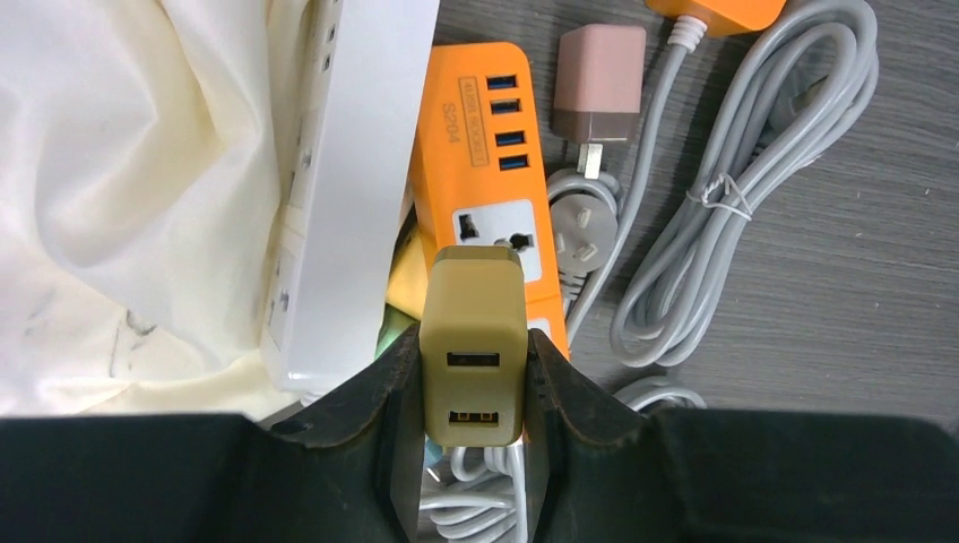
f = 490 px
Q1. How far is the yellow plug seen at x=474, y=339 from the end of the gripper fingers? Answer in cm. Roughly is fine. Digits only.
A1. 4

